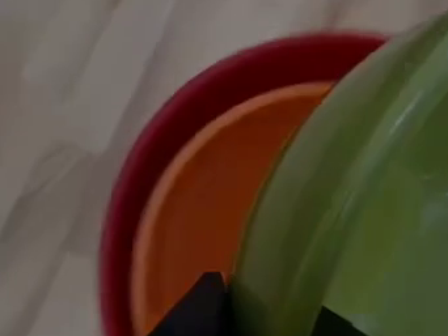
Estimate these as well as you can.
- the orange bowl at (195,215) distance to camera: 232 mm.
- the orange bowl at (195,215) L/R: Left.
